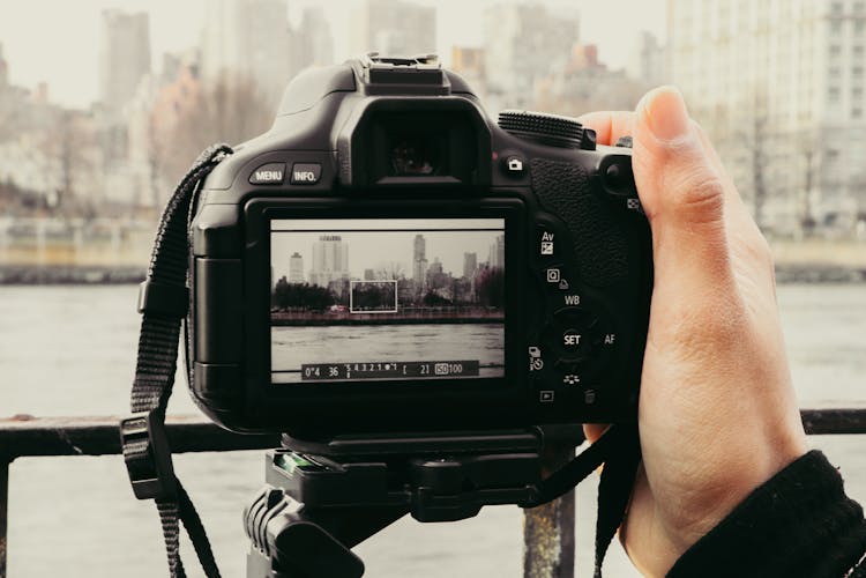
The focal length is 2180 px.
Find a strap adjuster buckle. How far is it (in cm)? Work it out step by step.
Position in the image: (148, 456)
Opposite edges: (139, 412), (157, 498)
Size in the image = √((157 − 139)² + (498 − 412)²) = 88 px
Real size ≈ 2.3 cm
Distance from the camera = focal length × real size / size in the image = 2180 × 2.3 / 88 = 57.0 cm
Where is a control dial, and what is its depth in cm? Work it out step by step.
Position in the image: (547, 128)
Opposite edges: (499, 117), (595, 140)
Size in the image = √((595 − 499)² + (140 − 117)²) = 99 px
Real size ≈ 2.6 cm
Distance from the camera = focal length × real size / size in the image = 2180 × 2.6 / 99 = 57.3 cm
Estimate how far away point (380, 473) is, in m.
0.547
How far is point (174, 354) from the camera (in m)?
0.568
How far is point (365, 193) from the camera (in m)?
0.544
